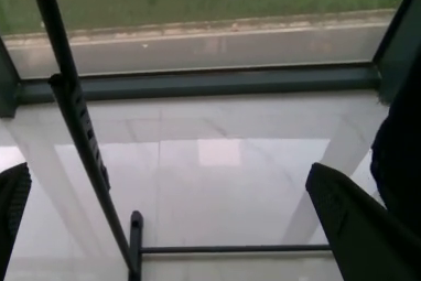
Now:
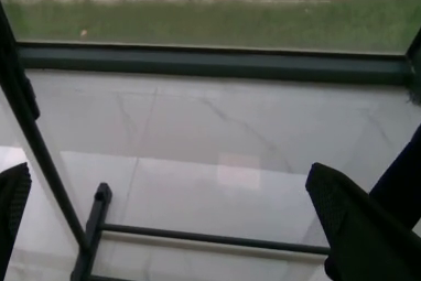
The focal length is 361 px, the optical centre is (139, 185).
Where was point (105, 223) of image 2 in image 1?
[143, 247]
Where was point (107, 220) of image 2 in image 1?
[144, 244]
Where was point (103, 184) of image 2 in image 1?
[135, 212]
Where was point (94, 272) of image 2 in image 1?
out of view
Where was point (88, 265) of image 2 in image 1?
out of view
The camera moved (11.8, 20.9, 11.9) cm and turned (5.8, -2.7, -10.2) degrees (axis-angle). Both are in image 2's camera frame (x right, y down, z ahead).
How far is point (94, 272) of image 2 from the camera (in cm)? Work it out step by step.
Same point in image 1: out of view, so can't triangulate
Estimated depth ≈ 95.7 cm
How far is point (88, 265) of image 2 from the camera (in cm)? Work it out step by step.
Same point in image 1: out of view, so can't triangulate
Estimated depth ≈ 94.8 cm
